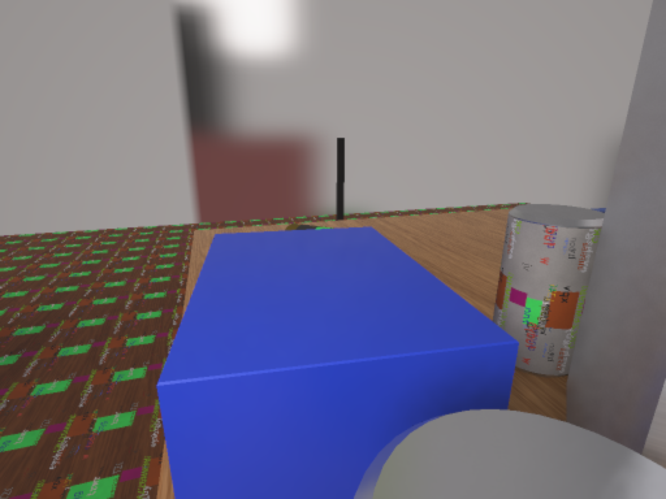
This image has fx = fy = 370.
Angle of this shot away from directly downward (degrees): 73°
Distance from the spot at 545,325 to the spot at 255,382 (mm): 218mm
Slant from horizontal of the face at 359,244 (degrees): 0°
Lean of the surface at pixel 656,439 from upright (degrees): 0°
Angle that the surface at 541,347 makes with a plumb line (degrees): 0°
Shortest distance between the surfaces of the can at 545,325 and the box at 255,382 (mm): 70mm
